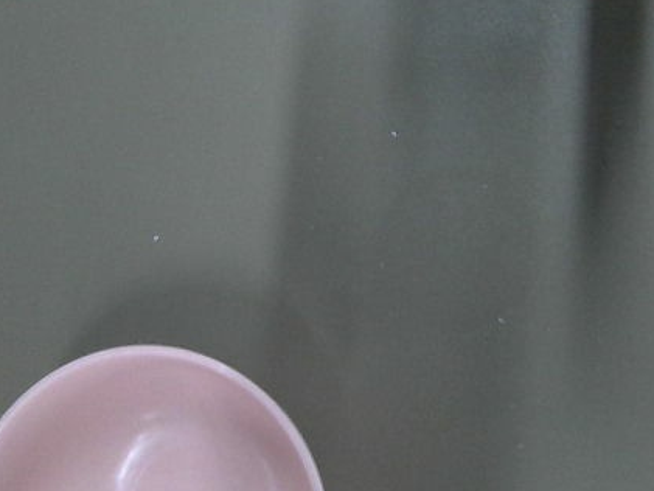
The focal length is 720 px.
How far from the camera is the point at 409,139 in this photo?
287mm

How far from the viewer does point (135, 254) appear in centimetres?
30.5

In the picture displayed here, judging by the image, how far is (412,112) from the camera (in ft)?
0.95

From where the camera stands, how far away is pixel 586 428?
257 millimetres

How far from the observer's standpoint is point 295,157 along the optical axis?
296mm

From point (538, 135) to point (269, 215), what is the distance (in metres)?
0.11

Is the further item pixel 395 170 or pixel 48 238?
pixel 48 238

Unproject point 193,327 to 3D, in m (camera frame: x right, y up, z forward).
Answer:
(-0.054, -0.033, 0.295)

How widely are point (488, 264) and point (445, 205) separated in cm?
2.9

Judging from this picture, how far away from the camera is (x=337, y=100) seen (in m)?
0.30

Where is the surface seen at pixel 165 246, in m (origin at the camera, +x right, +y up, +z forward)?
(-0.066, -0.001, 0.303)

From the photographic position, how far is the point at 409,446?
0.884 ft

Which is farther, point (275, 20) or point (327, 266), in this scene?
point (275, 20)

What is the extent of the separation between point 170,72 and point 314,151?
0.238 feet

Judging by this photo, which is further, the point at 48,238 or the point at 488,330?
the point at 48,238

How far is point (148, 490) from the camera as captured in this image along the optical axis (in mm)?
281

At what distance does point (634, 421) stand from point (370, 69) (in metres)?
0.17

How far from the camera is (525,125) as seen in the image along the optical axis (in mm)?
278

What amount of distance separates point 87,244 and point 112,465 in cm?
9.1

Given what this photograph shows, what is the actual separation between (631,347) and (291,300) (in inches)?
5.18

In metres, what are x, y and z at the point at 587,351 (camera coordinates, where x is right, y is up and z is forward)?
(0.098, -0.040, 0.260)
